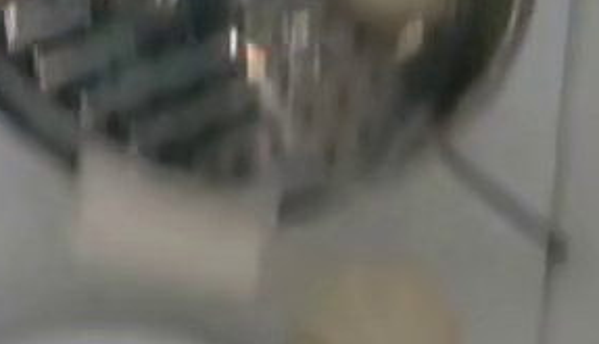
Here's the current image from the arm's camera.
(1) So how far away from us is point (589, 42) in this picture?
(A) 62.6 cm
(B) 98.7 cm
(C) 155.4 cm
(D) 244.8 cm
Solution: (A)
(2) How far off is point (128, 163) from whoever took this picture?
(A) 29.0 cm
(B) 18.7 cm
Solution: (A)
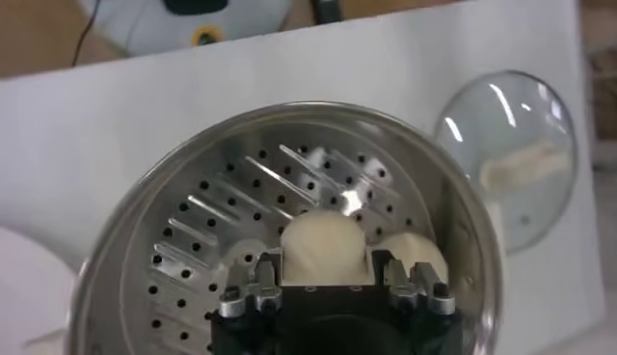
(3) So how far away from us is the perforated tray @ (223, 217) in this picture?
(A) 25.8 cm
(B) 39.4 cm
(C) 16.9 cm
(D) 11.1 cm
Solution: (A)
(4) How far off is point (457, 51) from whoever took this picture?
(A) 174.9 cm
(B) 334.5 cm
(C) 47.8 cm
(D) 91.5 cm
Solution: (C)
